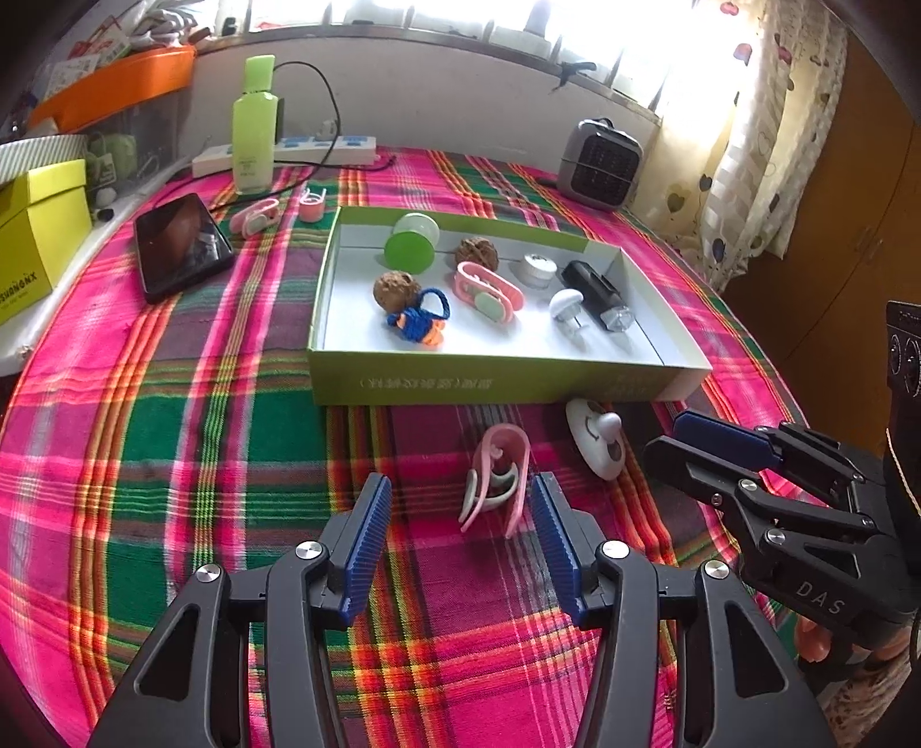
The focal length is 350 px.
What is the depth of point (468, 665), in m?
0.103
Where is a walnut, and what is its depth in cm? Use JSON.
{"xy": [478, 250], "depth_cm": 22.7}
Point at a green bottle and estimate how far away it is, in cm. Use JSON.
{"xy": [254, 175], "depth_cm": 26.7}
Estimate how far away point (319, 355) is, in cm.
13.1
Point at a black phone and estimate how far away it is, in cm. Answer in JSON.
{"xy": [183, 248], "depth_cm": 19.3}
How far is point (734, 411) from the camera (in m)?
0.235
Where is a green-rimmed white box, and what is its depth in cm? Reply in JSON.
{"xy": [529, 359], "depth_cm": 15.3}
